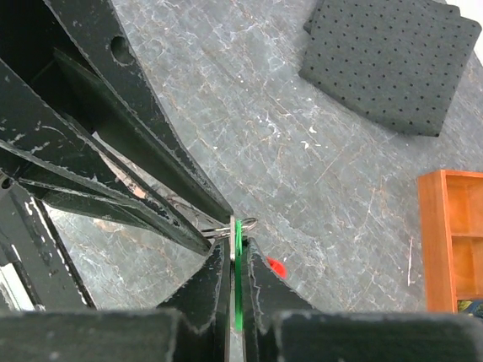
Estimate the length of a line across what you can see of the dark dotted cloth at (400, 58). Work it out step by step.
Physical size ~ 22.9 cm
Edges: (312, 23), (458, 82)
Size in pixels = sqrt((458 - 312)**2 + (82 - 23)**2) = 157 px
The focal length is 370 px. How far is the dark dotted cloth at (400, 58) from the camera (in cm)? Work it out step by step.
Depth = focal length * physical size / size in pixels = 370 * 22.9 / 157 = 54.0 cm
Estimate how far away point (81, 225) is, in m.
0.416
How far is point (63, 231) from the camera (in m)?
0.411
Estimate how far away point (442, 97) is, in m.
0.512
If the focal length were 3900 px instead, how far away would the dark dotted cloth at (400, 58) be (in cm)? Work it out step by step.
Depth = focal length * physical size / size in pixels = 3900 * 22.9 / 157 = 568.9 cm
